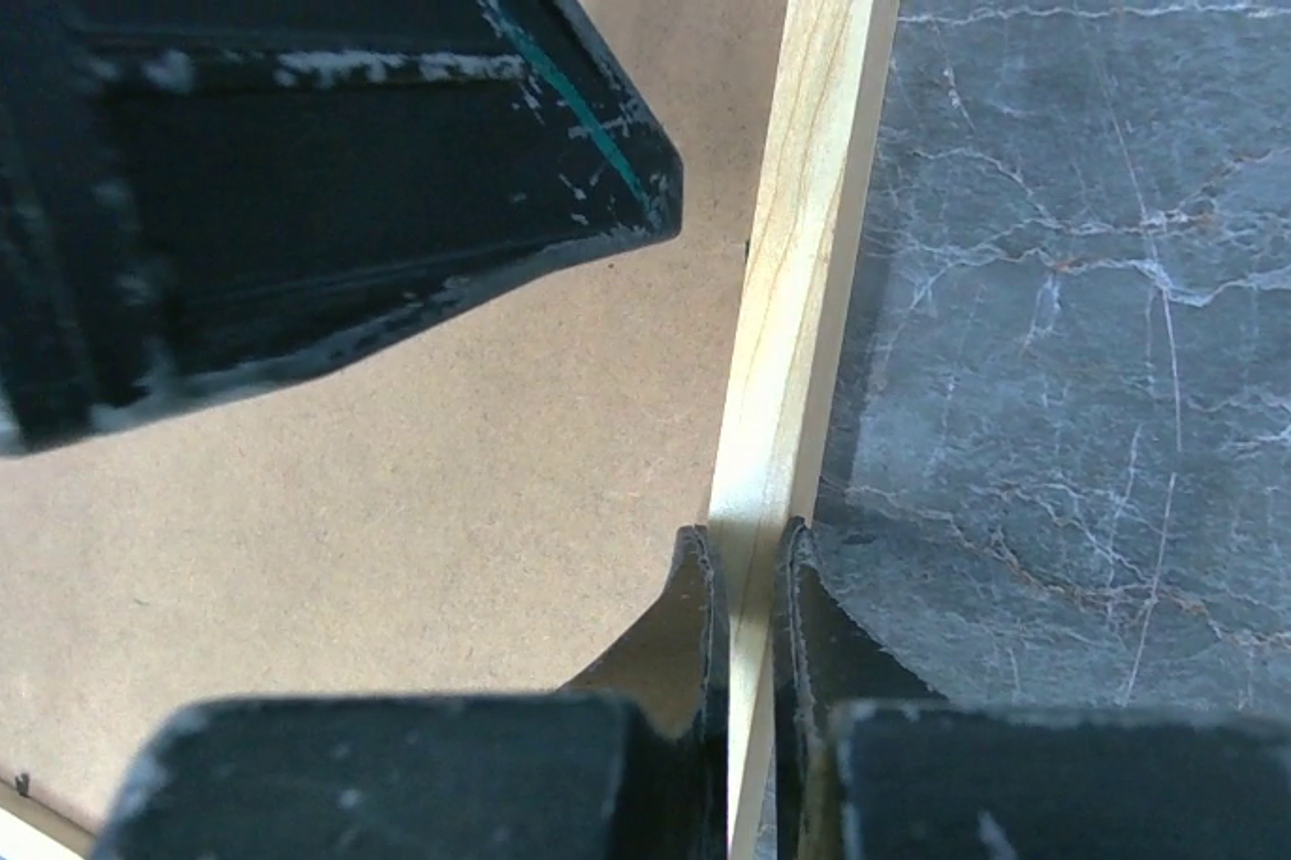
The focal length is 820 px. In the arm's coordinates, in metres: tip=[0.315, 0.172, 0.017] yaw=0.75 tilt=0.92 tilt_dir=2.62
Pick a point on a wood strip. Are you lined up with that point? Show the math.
Wood strip: at (800, 142)
Where the gripper would land, going straight down: (775, 540)
Offset right in the image ≈ 0.009 m
Offset up in the image ≈ 0.072 m
Image right, in the arm's axes = (cos(yaw), sin(yaw)) = (cos(0.75), sin(0.75)) = (0.732, 0.682)
Image up, in the arm's axes = (-sin(yaw), cos(yaw)) = (-0.682, 0.732)
Move = offset right * image right + offset up * image up = 0.009 * (0.732, 0.682) + 0.072 * (-0.682, 0.732) = (-0.043, 0.059) m
Goal = tip + move = (0.315, 0.172) + (-0.043, 0.059) = (0.272, 0.231) m
Length of the move = sqrt((-0.043)^2 + 0.059^2) = 0.073 m
Lined up (within 0.02 m)? 0.073 >= 0.02, so no
